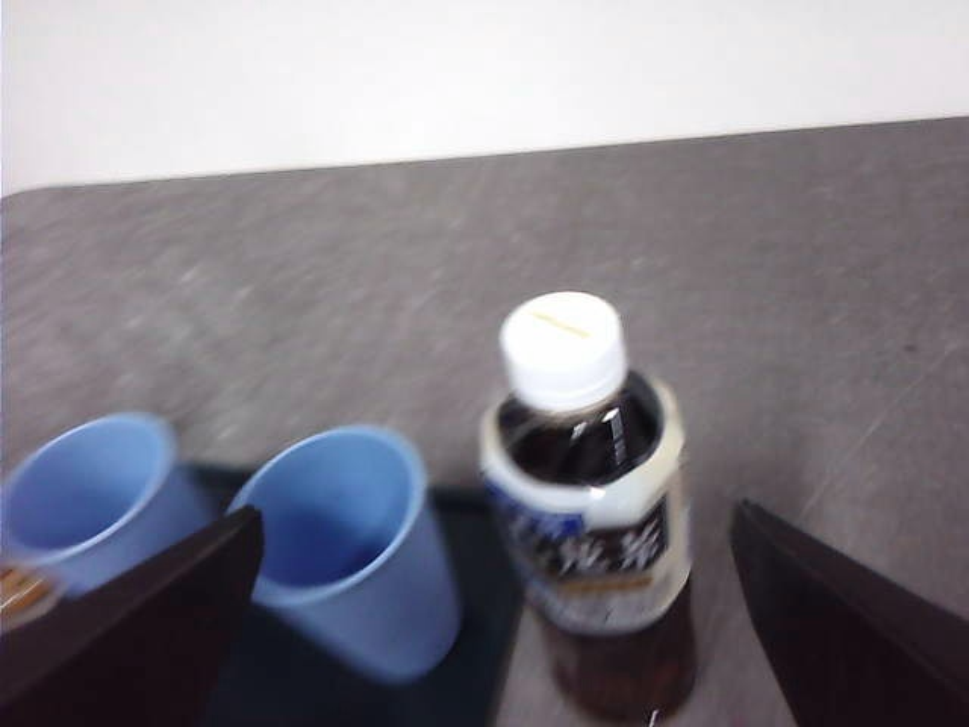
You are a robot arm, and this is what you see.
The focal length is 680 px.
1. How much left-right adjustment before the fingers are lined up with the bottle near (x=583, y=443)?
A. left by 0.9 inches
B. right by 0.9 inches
B
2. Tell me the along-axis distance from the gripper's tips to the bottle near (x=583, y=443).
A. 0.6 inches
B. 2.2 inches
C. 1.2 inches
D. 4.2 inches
B
